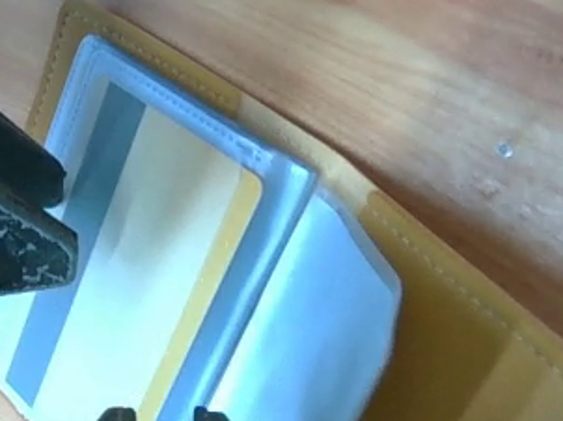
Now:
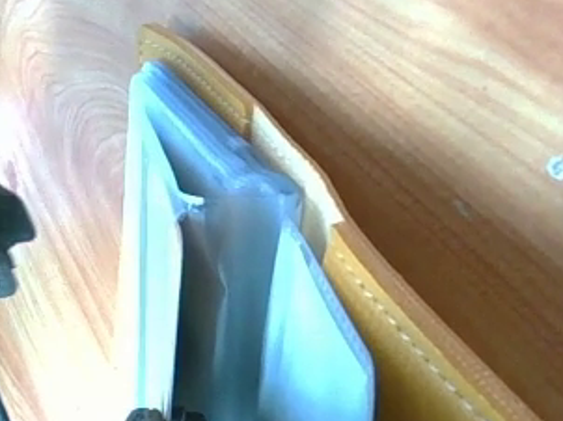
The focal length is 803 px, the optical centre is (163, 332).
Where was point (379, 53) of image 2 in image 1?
[332, 68]
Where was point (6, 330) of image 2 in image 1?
out of view
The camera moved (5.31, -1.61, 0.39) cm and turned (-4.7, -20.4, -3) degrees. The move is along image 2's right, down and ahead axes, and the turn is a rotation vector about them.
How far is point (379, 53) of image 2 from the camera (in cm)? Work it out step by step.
In image 1: (332, 68)
Lens distortion: small
Corrected for the turn = (332, 68) rotated by (4.7, 20.4, 3) degrees = (703, -39)
Disparity in x = 703 - 379 = 324 px
Pixels from centre = 703 - 163 = 540 px
Depth = (focal length * move right - pixels from centre * move ahead) / disparity = (803 * 5.31 - 540 * 0.39) / 324 = (4263.93 - 210.6) / 324 = 4053.33 / 324 = 12.5 cm
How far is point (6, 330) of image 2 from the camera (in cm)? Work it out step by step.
In image 1: out of view, so can't triangulate
Estimated depth: about 36.2 cm
